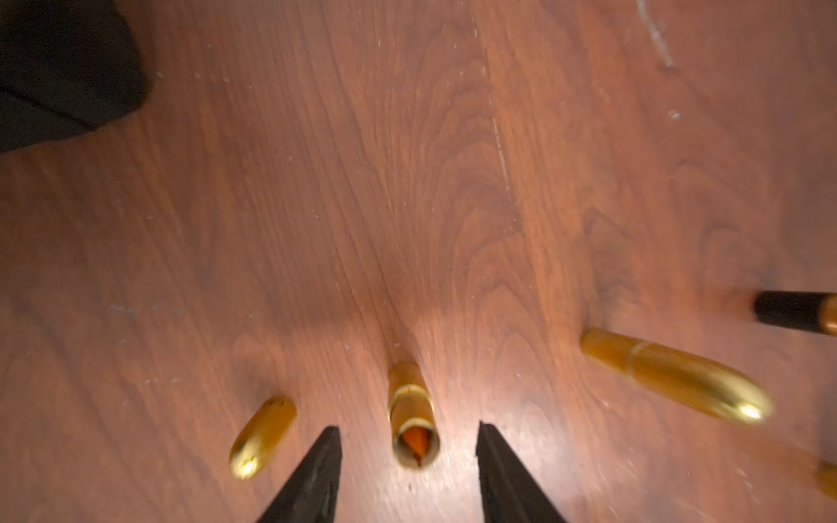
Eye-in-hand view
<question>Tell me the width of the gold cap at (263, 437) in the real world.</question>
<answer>1.6 centimetres</answer>
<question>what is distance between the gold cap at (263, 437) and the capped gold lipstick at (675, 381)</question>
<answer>17.1 centimetres</answer>
